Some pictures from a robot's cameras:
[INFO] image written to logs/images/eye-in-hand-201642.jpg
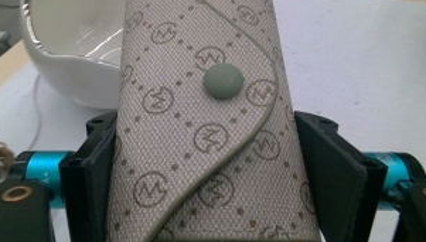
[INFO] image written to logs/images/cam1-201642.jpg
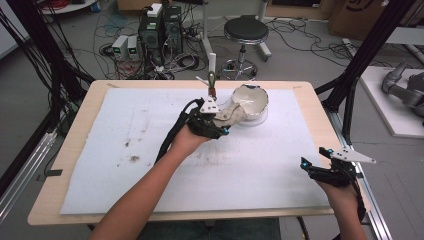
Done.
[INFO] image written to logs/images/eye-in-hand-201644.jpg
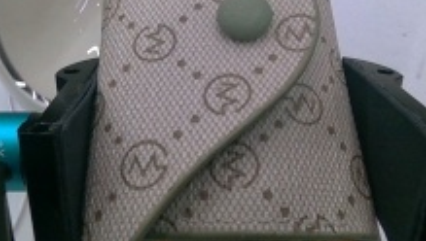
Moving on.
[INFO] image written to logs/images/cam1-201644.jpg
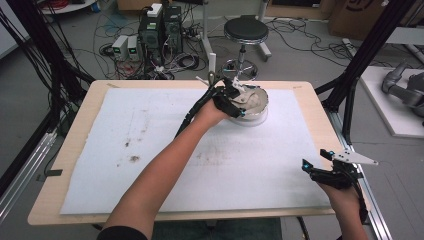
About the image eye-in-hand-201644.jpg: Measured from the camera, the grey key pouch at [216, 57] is 8.3 centimeters away.
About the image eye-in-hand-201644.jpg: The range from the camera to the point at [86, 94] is 8.6 centimeters.
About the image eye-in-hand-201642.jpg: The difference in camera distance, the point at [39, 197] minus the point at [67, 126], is -18.6 centimeters.
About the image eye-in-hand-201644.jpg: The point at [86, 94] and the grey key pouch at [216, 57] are 2.8 centimeters apart.
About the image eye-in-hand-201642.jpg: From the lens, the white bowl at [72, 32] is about 25.1 centimeters away.
